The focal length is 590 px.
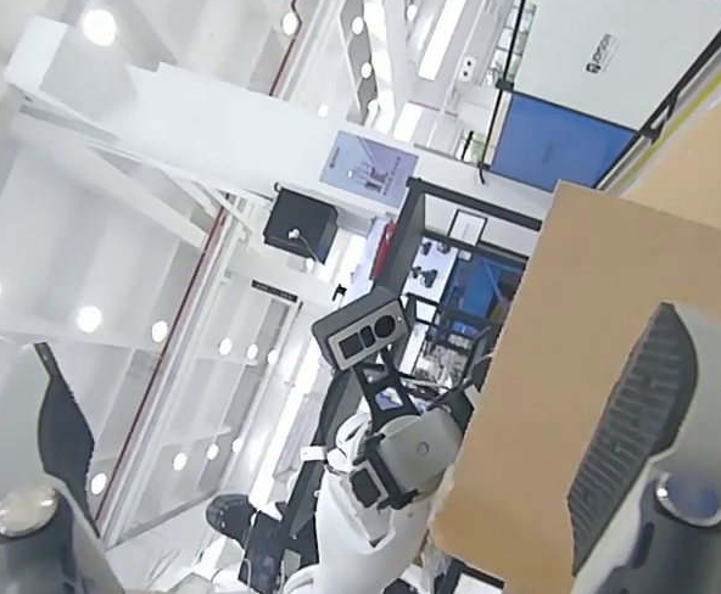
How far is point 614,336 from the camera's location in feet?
1.131

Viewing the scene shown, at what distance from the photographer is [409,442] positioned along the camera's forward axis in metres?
0.406

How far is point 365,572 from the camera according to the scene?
553 mm

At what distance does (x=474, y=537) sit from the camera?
357mm

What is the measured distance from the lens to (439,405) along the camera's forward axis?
414mm

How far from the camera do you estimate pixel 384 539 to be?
1.741ft

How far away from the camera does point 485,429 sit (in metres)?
0.360

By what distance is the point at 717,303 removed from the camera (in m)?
0.329

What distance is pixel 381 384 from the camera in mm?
461
